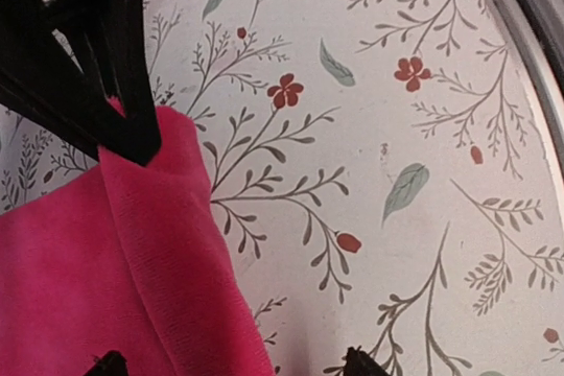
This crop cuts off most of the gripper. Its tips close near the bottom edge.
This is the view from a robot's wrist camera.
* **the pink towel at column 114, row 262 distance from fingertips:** 91 millimetres
